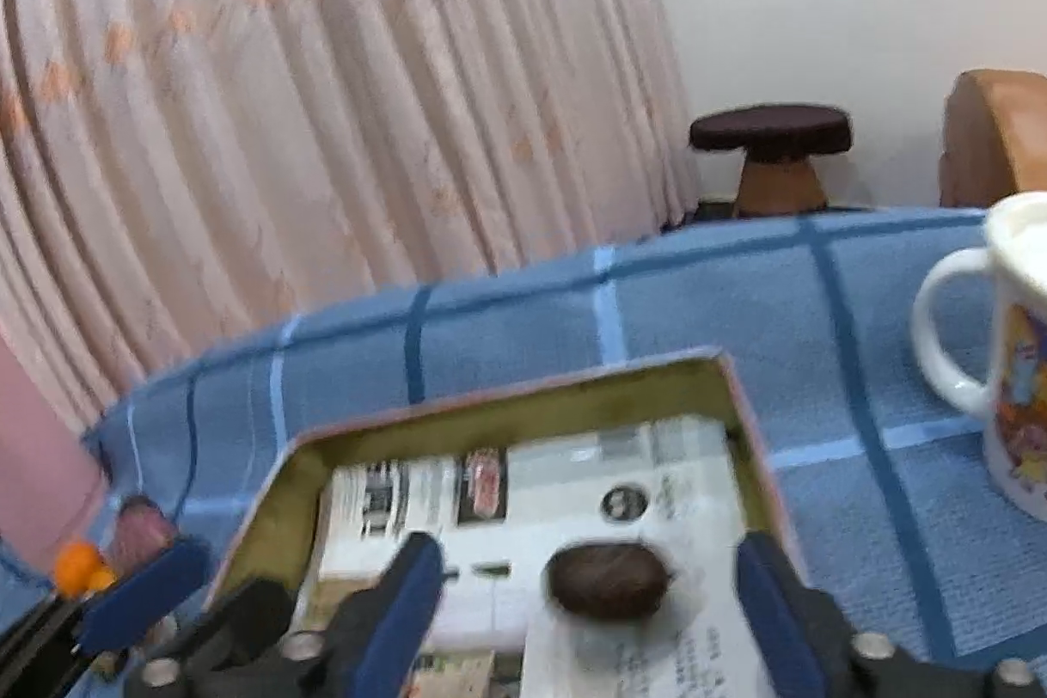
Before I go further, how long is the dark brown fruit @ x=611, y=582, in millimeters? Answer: About 37 mm
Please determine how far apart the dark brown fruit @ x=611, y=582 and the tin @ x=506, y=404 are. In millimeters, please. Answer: About 96 mm
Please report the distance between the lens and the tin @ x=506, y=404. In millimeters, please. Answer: About 217 mm
